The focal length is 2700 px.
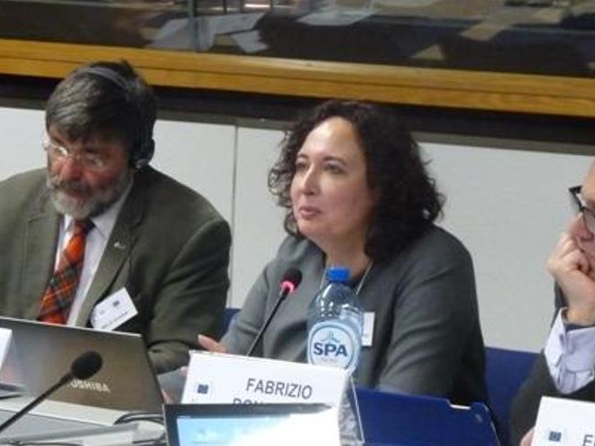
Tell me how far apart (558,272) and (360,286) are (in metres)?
0.56

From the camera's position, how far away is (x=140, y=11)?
8710 millimetres

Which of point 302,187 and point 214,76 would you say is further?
point 214,76

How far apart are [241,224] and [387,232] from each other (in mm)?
3141

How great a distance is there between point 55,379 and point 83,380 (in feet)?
0.36

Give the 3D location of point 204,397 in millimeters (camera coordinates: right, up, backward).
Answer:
(-156, -292, -4509)

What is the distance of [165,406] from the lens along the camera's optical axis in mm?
3869

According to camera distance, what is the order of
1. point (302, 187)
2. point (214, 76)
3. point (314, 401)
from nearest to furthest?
point (314, 401) < point (302, 187) < point (214, 76)

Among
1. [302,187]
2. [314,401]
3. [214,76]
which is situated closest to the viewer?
[314,401]

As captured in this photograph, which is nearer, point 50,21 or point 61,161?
point 61,161

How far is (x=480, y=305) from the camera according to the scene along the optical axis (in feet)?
27.6

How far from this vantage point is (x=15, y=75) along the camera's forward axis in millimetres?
8987

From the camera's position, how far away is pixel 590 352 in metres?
5.06

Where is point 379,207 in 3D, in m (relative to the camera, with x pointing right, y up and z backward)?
(0.17, 0.03, -5.68)

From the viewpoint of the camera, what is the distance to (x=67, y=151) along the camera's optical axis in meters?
6.13

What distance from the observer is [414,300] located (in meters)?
5.48

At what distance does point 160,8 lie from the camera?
342 inches

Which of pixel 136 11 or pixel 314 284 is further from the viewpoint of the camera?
pixel 136 11

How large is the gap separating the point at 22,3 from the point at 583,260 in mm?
4117

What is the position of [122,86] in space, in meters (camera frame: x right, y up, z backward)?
(-0.40, 0.31, -6.19)

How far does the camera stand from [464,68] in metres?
8.17

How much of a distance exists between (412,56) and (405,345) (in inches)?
116

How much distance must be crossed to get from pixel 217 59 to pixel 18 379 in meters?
3.58
